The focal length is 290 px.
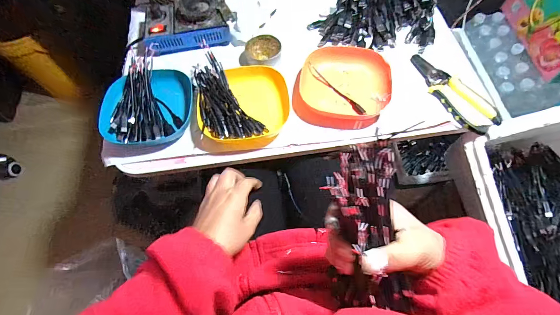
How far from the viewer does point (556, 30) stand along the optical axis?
76.0 cm

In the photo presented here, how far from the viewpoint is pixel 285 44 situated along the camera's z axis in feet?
1.764

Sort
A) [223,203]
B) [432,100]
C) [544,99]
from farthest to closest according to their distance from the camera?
[544,99], [432,100], [223,203]

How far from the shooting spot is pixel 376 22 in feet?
1.729

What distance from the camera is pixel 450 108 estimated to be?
1.458 feet

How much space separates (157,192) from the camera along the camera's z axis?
2.798 feet

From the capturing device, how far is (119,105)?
466 mm

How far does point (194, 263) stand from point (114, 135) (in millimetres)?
274

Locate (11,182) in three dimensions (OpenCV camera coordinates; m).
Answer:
(-0.983, 0.091, 1.068)

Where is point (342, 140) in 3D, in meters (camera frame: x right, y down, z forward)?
(0.093, -0.025, 0.438)

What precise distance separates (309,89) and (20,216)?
1.273m

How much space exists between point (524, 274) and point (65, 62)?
4.490 ft

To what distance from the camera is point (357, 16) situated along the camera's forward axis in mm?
535

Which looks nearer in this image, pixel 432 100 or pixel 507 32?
pixel 432 100

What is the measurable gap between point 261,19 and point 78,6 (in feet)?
2.074

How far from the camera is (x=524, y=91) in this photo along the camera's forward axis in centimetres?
83.0

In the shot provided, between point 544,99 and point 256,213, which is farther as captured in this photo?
point 544,99

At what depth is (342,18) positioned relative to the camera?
53.4 cm

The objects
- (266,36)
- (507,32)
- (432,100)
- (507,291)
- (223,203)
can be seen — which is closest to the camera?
(507,291)

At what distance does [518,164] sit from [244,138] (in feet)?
1.602

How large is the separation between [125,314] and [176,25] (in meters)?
0.451

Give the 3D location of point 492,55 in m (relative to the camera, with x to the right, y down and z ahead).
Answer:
(0.642, -0.309, 0.882)

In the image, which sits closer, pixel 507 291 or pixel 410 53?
pixel 507 291
